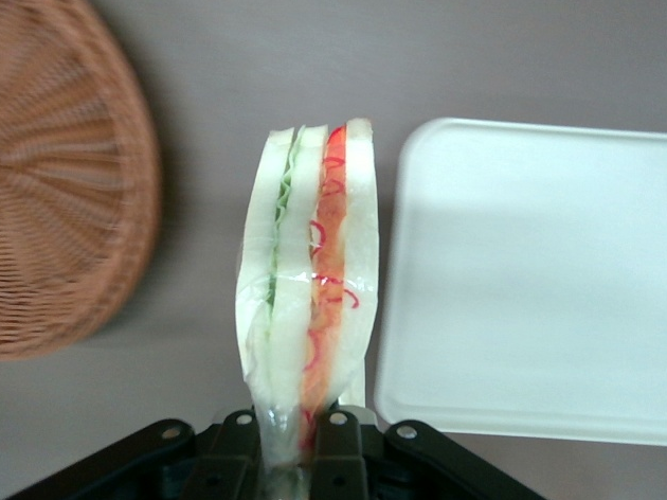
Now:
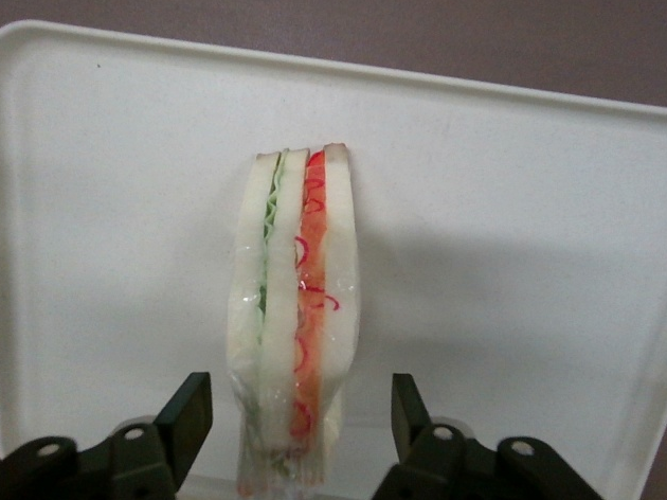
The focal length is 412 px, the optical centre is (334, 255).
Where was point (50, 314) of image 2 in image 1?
[415, 309]
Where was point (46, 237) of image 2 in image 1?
[421, 257]
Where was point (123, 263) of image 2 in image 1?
[473, 270]
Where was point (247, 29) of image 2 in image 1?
[581, 110]
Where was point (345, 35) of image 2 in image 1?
[649, 110]
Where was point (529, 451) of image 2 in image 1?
on the gripper
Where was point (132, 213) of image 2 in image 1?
[485, 236]
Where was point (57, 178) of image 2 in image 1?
[435, 216]
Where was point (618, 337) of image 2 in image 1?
out of view
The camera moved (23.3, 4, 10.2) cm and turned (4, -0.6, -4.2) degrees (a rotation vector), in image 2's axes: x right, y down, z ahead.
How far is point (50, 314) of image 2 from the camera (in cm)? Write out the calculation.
Match in image 1: (415, 309)
Lens distortion: small
Without the rotation = (415, 309) rotated by (-4, 0.6, 4.2) degrees = (415, 345)
Disparity in x = 415 - 50 = 365 px
Pixels from centre = 415 - 334 = 81 px
Depth = (focal length * move right - pixels from centre * move ahead) / disparity = (412 * 23.3 - 81 * 10.2) / 365 = (9599.6 - 826.2) / 365 = 8773.4 / 365 = 24.0 cm
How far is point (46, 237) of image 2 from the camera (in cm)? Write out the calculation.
Match in image 1: (421, 257)
Lens distortion: small
Without the rotation = (421, 257) rotated by (-4, 0.6, 4.2) degrees = (424, 292)
Disparity in x = 424 - 46 = 378 px
Pixels from centre = 424 - 334 = 90 px
Depth = (focal length * move right - pixels from centre * move ahead) / disparity = (412 * 23.3 - 90 * 10.2) / 378 = (9599.6 - 918) / 378 = 8681.6 / 378 = 23.0 cm
